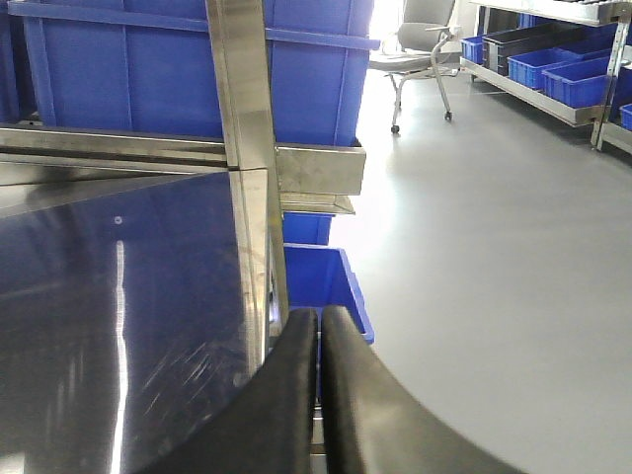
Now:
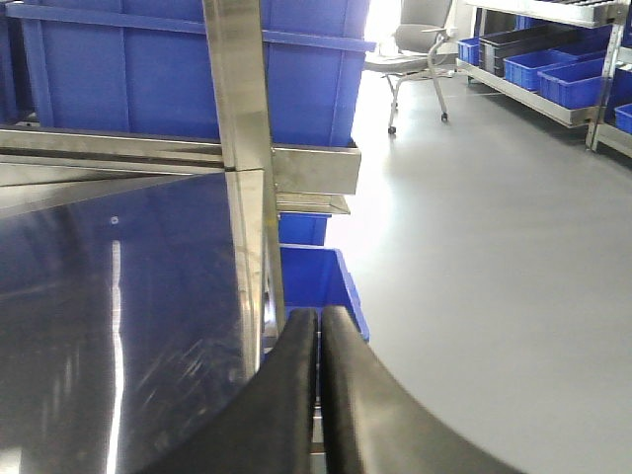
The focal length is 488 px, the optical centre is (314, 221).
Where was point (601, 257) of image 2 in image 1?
[607, 256]
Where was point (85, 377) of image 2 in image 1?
[87, 381]
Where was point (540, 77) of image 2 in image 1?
[544, 76]
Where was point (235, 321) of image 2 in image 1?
[239, 324]
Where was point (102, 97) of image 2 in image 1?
[105, 96]
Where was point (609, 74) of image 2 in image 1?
[614, 73]
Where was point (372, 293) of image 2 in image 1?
[376, 293]
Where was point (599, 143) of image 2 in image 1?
[604, 142]
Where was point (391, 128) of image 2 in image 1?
[394, 127]
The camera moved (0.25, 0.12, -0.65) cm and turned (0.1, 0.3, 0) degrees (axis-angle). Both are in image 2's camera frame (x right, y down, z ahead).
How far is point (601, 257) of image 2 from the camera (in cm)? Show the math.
In image 1: (607, 256)
Lens distortion: small
Without the rotation = (607, 256) rotated by (-0.1, -0.3, 0) degrees = (604, 257)
Parallax in x = 604 - 601 = 3 px, too small to triangulate
Depth by eye ≈ 191.2 cm
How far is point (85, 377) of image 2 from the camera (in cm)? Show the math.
In image 1: (87, 381)
Lens distortion: small
Without the rotation = (87, 381) rotated by (-0.1, -0.3, 0) degrees = (84, 382)
Parallax in y = 382 - 377 = 5 px, too small to triangulate
Depth by eye ≈ 33.4 cm
